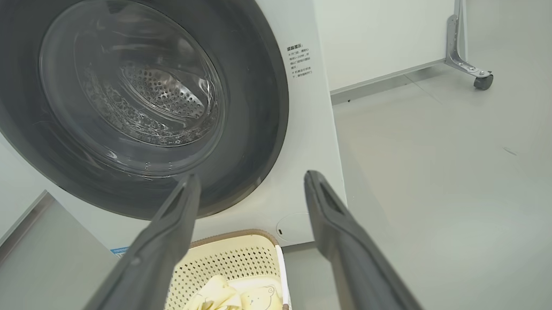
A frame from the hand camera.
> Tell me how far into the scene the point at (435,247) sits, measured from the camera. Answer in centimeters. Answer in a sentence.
The point at (435,247) appears at a camera distance of 58.4 centimeters.
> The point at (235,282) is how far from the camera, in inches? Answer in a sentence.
The point at (235,282) appears at a camera distance of 24.2 inches.
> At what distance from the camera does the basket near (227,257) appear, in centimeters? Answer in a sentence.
The camera sees the basket near (227,257) at a depth of 58.8 centimeters.
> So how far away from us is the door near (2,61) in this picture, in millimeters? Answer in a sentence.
From where the picture was taken, the door near (2,61) is about 329 millimeters away.
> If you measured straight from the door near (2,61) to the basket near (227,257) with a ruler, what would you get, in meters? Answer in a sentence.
Between the door near (2,61) and the basket near (227,257), the distance is 0.526 meters.
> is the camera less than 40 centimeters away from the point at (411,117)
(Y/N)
N.
